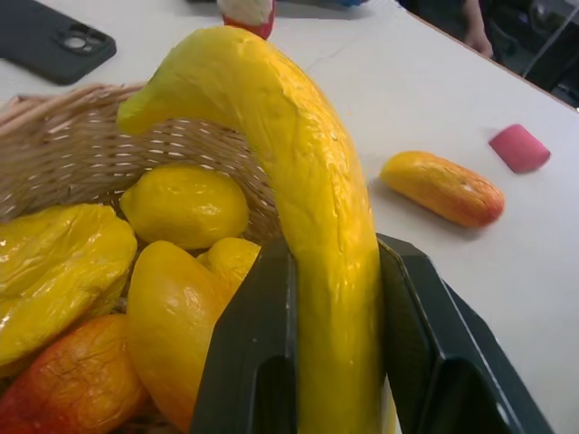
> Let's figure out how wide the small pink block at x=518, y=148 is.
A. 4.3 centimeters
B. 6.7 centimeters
A
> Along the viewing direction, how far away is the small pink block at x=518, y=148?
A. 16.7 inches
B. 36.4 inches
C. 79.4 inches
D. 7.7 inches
A
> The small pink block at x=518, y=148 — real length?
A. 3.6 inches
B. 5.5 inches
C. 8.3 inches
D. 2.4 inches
D
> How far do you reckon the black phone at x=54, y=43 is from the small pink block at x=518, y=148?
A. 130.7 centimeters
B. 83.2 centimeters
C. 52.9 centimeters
C
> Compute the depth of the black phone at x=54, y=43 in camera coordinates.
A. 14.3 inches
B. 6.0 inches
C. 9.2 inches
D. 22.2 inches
A
